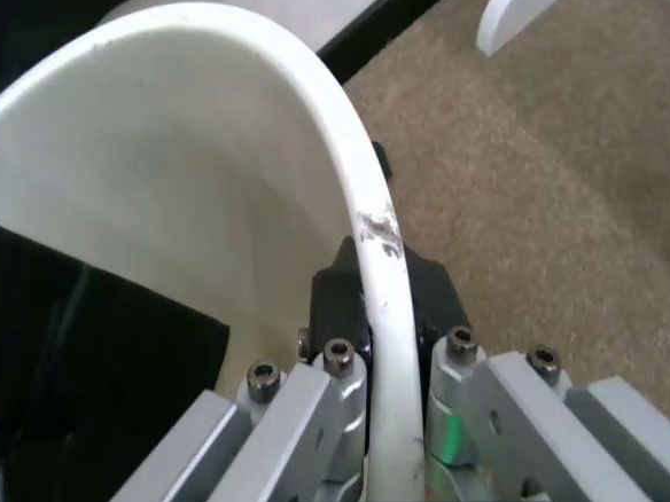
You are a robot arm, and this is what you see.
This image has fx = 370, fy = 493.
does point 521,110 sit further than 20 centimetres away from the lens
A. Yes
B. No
A
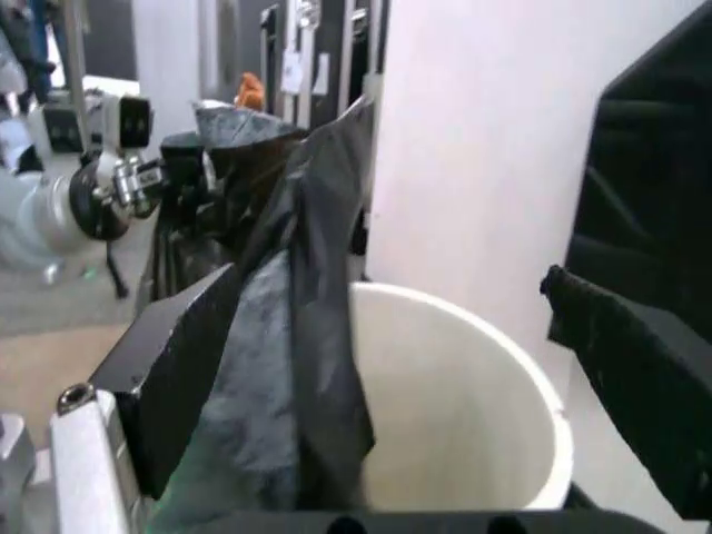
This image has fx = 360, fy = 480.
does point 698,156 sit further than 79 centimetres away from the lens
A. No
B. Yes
A
